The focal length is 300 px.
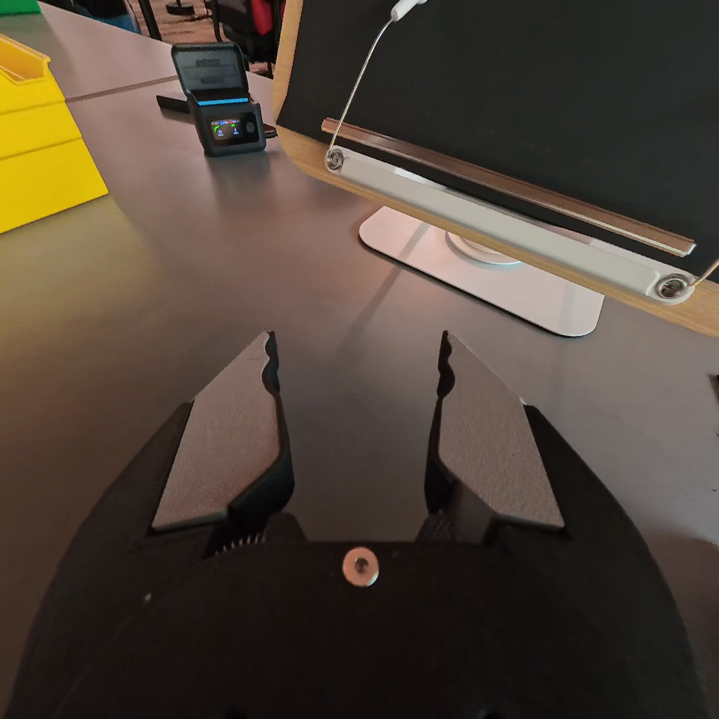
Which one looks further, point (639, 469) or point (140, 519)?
point (639, 469)

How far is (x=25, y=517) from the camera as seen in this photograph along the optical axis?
0.489 feet

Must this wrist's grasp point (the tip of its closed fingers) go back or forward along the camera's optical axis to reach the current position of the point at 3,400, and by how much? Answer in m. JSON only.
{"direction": "forward", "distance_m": 0.029}

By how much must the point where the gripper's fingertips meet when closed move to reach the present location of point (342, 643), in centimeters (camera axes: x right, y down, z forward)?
(-0.2, 5.3, -11.1)

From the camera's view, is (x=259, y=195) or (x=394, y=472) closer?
(x=394, y=472)

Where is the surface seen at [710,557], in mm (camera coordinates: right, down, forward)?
(184, 104, 158)

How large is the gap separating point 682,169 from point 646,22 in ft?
0.209

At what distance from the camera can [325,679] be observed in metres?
0.039

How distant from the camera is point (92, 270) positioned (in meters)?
0.249

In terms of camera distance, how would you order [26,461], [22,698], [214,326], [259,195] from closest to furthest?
[22,698] → [26,461] → [214,326] → [259,195]

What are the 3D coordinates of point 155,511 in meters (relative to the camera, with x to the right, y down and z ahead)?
(-0.041, 0.031, 0.061)

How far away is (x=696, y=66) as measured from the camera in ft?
0.422

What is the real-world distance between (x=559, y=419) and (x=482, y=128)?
0.181 metres

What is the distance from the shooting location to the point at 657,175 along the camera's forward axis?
0.468 feet

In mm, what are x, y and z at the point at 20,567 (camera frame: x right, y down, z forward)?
(-155, 95, 138)

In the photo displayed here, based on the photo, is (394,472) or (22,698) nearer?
(22,698)

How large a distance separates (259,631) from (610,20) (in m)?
0.246

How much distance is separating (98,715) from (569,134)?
23.7 centimetres

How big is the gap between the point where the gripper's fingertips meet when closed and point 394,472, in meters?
0.084

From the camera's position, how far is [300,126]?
206 mm

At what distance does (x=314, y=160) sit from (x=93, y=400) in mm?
214

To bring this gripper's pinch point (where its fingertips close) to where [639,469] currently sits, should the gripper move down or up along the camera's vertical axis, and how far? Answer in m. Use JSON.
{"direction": "down", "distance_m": 0.081}

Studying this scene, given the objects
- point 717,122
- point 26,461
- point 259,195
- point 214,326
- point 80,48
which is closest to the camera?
point 717,122

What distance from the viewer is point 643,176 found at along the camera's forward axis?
14.5cm

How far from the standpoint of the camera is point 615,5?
13.3 centimetres

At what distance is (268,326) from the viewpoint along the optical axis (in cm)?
22.8

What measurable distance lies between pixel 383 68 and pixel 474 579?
243 mm
